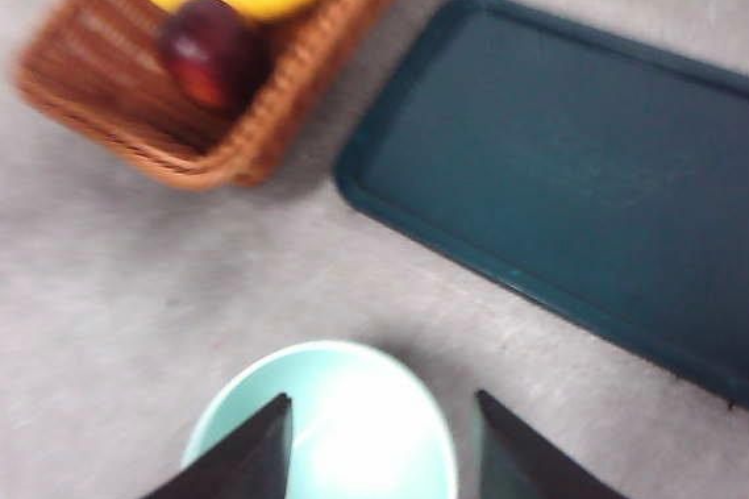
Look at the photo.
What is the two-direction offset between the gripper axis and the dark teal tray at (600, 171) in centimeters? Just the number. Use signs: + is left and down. -11.8, -0.6
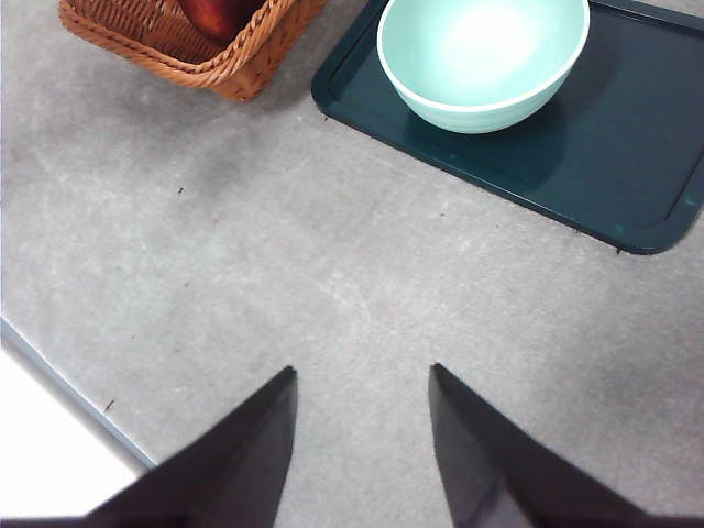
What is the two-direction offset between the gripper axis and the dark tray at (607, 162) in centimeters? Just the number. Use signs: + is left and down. -14.8, -2.0
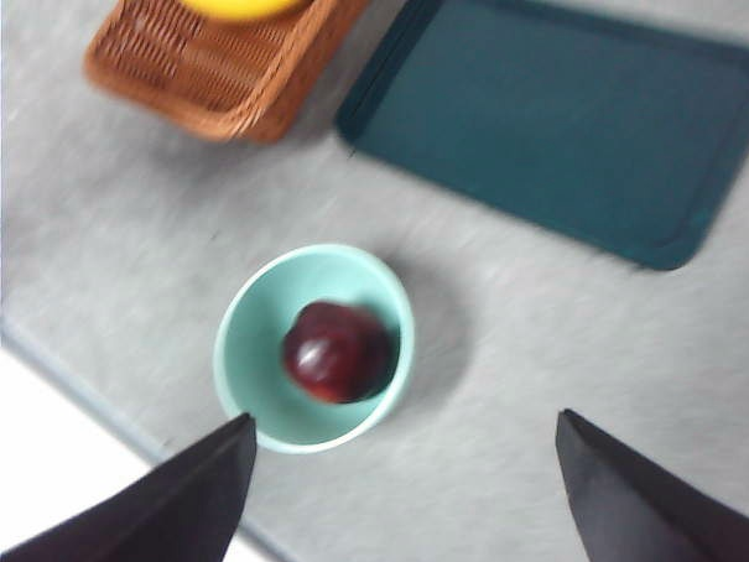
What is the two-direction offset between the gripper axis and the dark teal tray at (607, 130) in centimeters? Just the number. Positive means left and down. -12.8, -4.1
